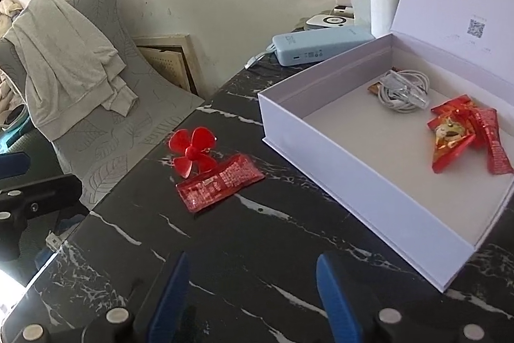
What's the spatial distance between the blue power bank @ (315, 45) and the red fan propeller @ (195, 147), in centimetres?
Close to 24.1 cm.

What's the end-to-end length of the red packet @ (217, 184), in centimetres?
7.5 cm.

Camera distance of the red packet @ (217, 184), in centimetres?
27.3 cm, roughly.

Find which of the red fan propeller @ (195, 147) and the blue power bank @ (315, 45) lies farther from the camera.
The blue power bank is more distant.

